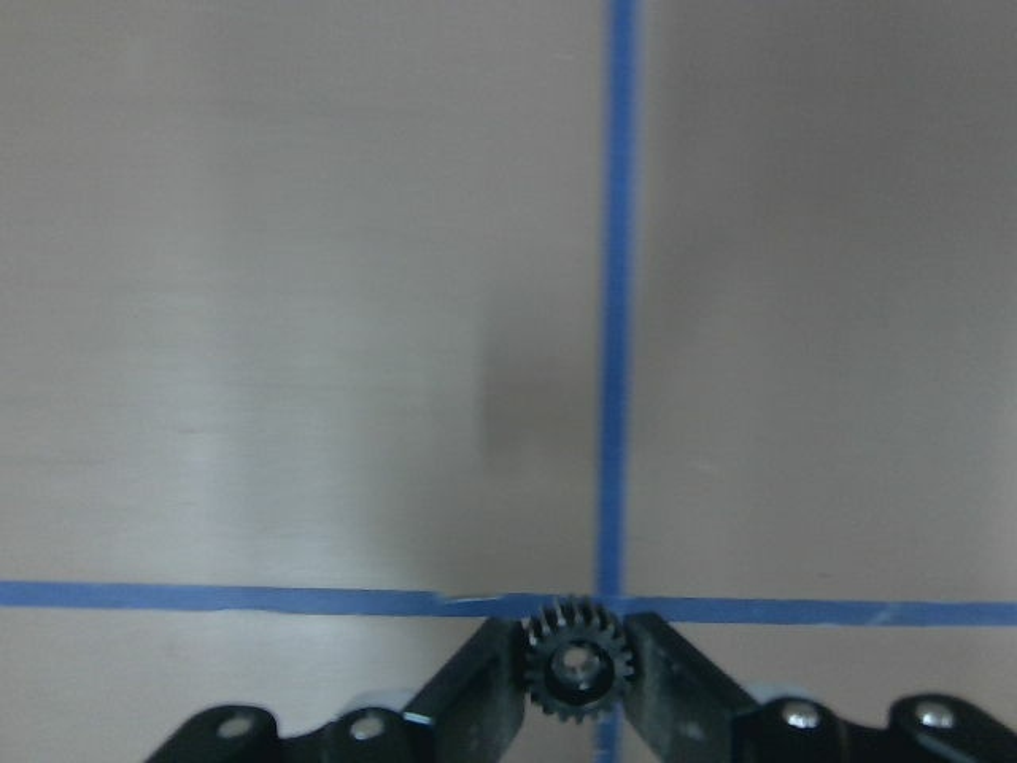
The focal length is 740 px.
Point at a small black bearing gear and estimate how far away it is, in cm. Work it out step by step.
Pixel: (574, 636)
Edge pixels: (526, 659), (631, 659)
Size in the image = 631 - 526 = 105 px
Actual size: about 2.0 cm
Depth = focal length * actual size / size in the image = 740 * 2.0 / 105 = 14.1 cm
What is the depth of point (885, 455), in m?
0.269
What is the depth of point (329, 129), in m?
0.245
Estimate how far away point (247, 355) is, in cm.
25.5
